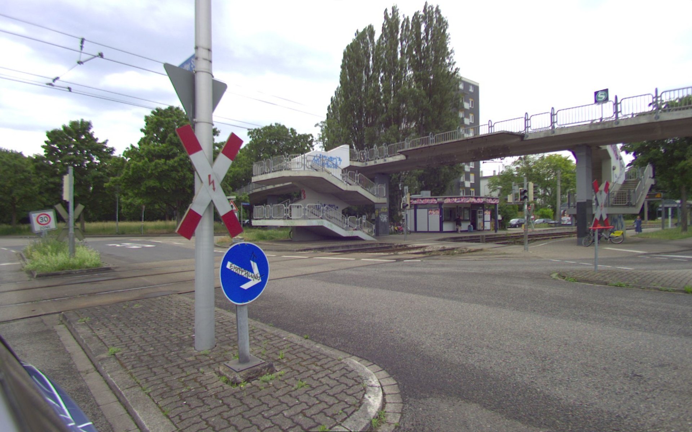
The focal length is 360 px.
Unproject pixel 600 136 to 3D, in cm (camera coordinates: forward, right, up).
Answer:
(1790, 1293, 379)

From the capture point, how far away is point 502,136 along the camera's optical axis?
20.2m

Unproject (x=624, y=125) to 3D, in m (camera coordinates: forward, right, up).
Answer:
(16.89, 13.33, 4.09)

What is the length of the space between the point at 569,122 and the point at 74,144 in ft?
142

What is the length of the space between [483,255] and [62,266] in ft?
44.3

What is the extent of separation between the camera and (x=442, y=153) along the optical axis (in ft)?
78.8

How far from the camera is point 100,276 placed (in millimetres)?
8508

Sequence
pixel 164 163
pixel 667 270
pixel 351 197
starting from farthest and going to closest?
pixel 164 163 > pixel 351 197 > pixel 667 270

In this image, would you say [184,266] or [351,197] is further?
[351,197]

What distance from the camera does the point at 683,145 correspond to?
25.6 m

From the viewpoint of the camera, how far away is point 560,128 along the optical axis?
18.1m

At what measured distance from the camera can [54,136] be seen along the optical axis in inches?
1443

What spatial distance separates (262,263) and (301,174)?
40.5 feet

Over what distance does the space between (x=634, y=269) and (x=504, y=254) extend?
533 cm

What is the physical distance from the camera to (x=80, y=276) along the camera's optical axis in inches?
332

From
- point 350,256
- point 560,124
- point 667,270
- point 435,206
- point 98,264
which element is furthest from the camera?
point 435,206

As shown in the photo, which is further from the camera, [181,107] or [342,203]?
[342,203]

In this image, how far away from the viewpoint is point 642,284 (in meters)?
6.71

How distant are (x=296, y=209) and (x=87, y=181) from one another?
28.2 meters

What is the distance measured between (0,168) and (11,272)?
45.9 m

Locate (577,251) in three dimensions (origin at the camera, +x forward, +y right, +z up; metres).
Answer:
(14.39, 9.47, -1.42)

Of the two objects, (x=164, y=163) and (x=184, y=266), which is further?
(x=164, y=163)

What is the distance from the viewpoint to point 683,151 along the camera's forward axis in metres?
25.4
